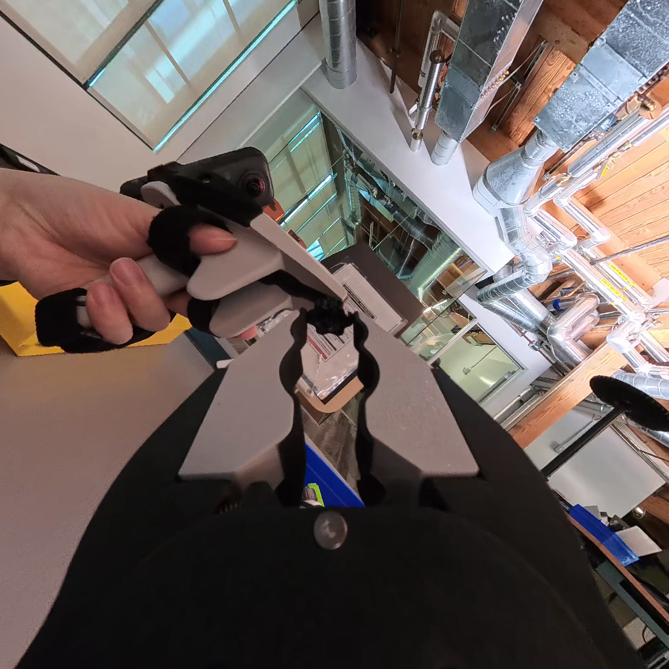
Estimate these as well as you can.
> Give me the range from the camera to the point at (x=156, y=96). In cm, please. Reply in plain English.
The depth of the point at (x=156, y=96) is 257.9 centimeters.
> Can you tell me whether the point at (x=347, y=316) or the point at (x=644, y=293) is closer to the camera? Reply in plain English.
Between the point at (x=347, y=316) and the point at (x=644, y=293), the one closer to the camera is the point at (x=347, y=316).
> Which is the more faraway one, the point at (x=246, y=403) or the point at (x=33, y=331)? Reply in plain English.
Comparing how far the point at (x=246, y=403) and the point at (x=33, y=331) are from the camera, the farther is the point at (x=33, y=331).
> What's the 3D distance the point at (x=286, y=292) to the point at (x=33, y=331)? In cm, please. Reply in plain English.
A straight line from the point at (x=286, y=292) to the point at (x=33, y=331) would be 33.0 centimeters long.
> Could you work out the distance between the point at (x=644, y=293) and the point at (x=246, y=403)? In cm, please. Reply in plain English.
The direct distance between the point at (x=644, y=293) and the point at (x=246, y=403) works out to 370.1 centimeters.
